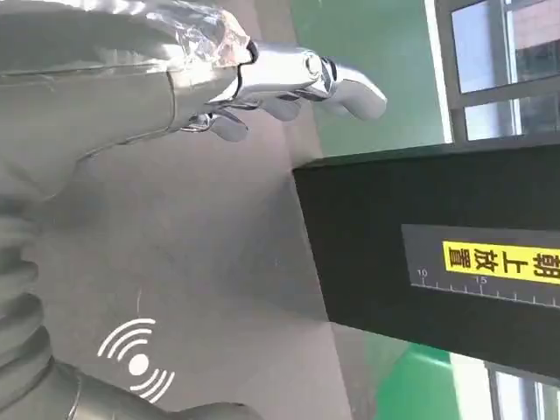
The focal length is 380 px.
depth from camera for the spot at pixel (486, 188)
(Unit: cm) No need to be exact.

About 20 centimetres

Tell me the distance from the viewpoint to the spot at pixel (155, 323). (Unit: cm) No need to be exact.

About 21 centimetres

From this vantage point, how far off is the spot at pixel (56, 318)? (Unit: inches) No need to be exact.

About 7 inches

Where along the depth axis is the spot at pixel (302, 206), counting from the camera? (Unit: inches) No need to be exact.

About 12 inches

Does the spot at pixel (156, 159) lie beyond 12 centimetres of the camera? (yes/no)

Yes

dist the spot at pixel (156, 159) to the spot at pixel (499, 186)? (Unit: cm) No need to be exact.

About 19 centimetres

